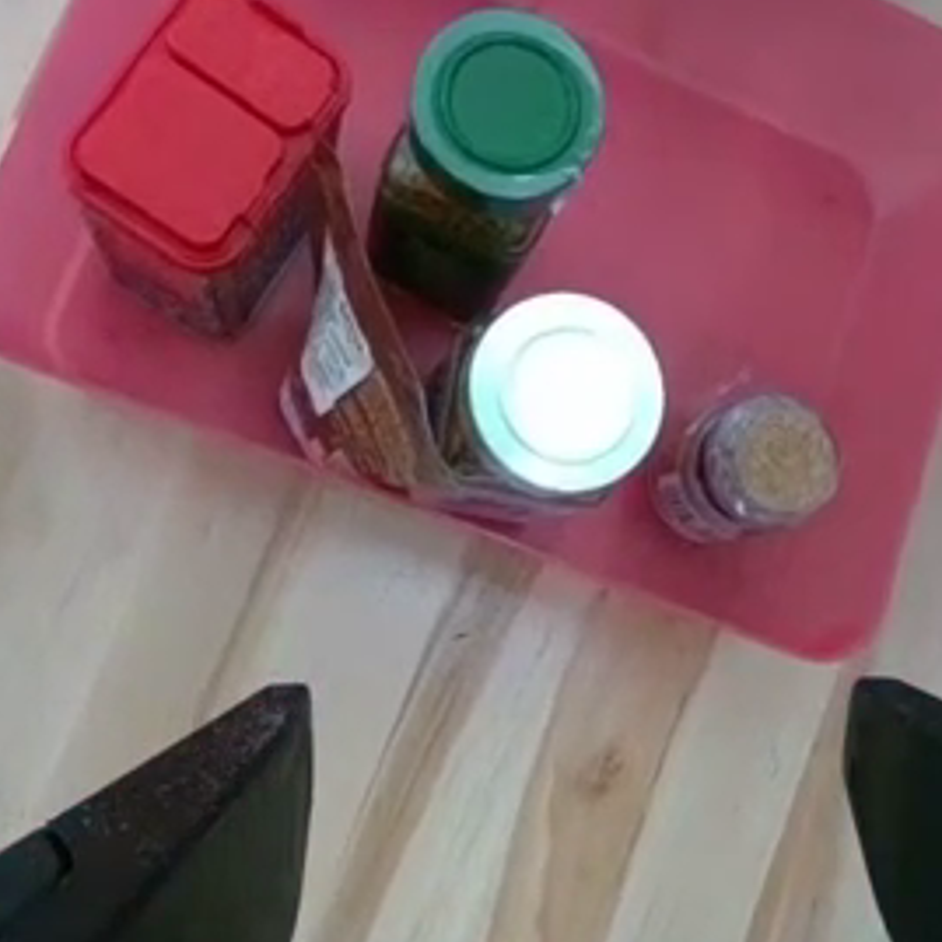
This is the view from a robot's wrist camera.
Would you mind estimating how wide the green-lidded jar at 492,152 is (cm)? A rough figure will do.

4

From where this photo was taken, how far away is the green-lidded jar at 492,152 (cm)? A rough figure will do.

25

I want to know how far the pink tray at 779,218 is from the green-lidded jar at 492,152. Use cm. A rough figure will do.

16

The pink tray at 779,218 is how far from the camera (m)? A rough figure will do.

0.38

